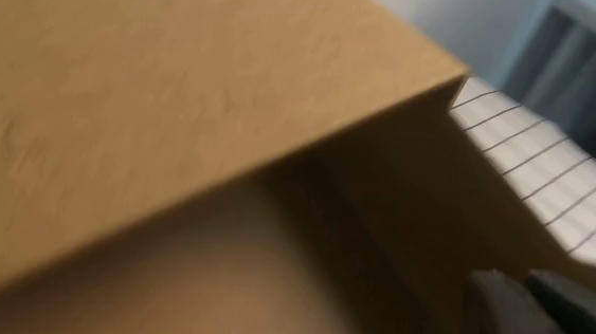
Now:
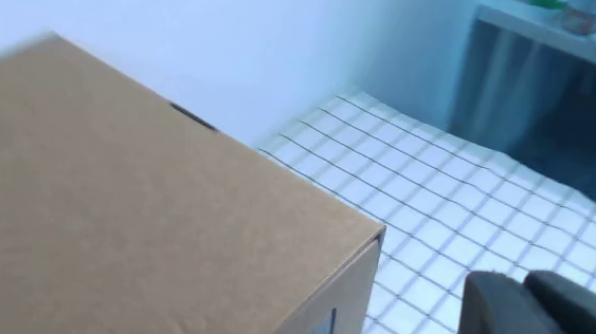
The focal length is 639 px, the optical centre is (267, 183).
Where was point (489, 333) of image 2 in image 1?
on the gripper
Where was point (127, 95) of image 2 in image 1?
out of view
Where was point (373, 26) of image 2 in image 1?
out of view
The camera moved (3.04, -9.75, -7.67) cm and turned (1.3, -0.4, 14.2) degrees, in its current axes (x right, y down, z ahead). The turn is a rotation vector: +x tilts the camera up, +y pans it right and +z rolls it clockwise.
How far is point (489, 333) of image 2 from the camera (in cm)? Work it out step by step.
Match in image 1: it moves with the camera, so can't triangulate
Depth ≈ 9.6 cm
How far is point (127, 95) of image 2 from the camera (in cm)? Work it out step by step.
Match in image 1: out of view, so can't triangulate
Depth ≈ 52.4 cm
